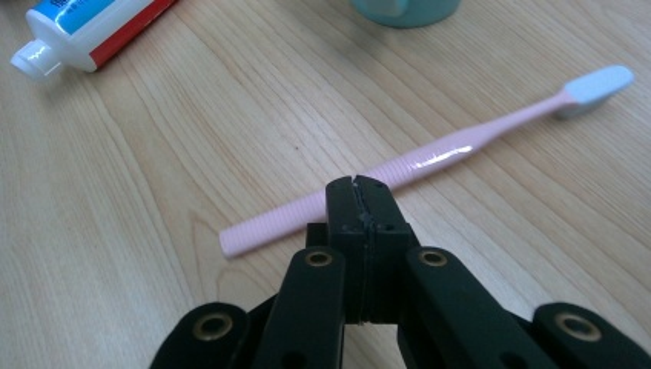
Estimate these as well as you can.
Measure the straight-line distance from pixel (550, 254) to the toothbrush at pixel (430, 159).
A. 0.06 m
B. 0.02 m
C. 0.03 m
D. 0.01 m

A

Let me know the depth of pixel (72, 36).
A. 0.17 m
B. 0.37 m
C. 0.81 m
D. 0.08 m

A

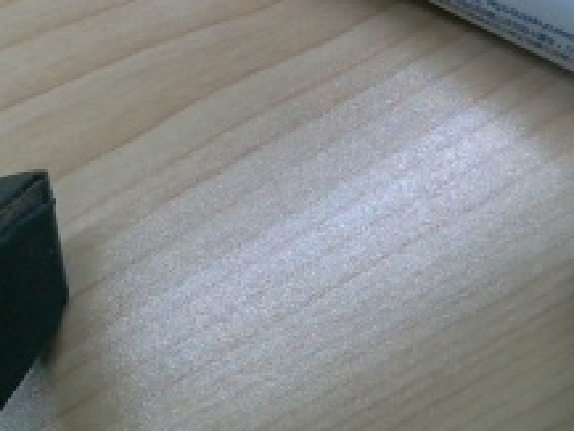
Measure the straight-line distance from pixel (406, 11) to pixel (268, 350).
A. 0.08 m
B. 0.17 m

A

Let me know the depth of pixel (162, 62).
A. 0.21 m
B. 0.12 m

B

